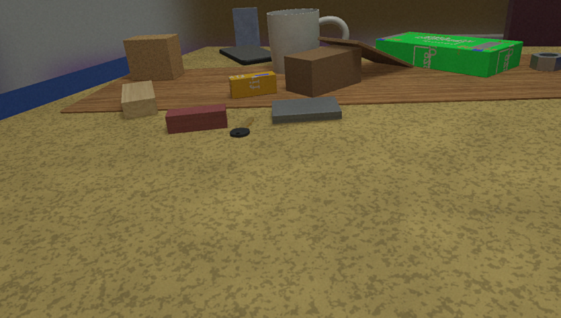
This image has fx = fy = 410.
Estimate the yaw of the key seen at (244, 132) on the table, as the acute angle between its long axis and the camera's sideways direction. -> 76 degrees
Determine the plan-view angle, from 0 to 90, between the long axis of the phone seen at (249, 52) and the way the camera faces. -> 22 degrees
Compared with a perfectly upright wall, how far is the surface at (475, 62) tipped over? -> 0 degrees
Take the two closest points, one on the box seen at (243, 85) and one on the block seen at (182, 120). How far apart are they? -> 6.9 cm
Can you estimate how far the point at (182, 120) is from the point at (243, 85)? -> 11.3 cm
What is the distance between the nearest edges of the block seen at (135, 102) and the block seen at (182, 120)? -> 4.7 cm
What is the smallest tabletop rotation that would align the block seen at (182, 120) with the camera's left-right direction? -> 7 degrees
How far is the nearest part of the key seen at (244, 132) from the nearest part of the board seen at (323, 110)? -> 1.9 cm
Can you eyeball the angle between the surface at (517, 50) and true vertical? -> 0 degrees
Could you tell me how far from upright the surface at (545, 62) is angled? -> 0 degrees
